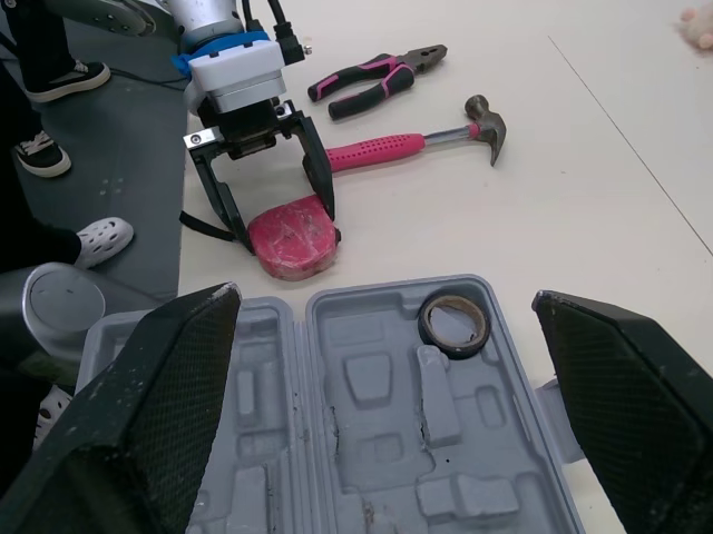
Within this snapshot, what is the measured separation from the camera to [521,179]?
35.7cm

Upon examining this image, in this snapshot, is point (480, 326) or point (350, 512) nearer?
point (350, 512)

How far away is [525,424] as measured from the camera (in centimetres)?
23.6

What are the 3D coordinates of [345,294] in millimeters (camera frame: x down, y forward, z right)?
(15, 277, -8)

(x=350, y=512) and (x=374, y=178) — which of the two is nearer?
(x=350, y=512)

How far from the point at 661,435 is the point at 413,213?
28.1cm

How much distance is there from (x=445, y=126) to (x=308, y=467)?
0.306 meters

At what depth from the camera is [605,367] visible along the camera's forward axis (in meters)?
0.075

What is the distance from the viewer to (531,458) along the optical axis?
0.755 feet

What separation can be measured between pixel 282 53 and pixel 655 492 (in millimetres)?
267

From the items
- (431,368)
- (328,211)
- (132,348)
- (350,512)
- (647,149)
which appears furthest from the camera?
(647,149)

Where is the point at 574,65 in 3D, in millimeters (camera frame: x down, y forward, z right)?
(-217, 452, 227)

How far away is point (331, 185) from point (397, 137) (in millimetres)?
85

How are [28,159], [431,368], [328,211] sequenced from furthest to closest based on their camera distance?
[28,159] → [328,211] → [431,368]

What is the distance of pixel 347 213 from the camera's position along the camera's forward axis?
1.098ft

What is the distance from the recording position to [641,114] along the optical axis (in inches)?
16.23

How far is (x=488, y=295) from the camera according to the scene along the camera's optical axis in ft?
0.904

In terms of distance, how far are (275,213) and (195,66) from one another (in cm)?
10.7

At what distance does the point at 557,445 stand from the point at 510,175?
219 mm

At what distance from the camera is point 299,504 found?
0.207 metres

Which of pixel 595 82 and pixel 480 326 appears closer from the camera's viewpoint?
pixel 480 326

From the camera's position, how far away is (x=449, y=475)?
22.7 centimetres

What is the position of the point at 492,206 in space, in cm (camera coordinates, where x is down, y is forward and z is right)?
(-5.0, 34.0, 10.5)
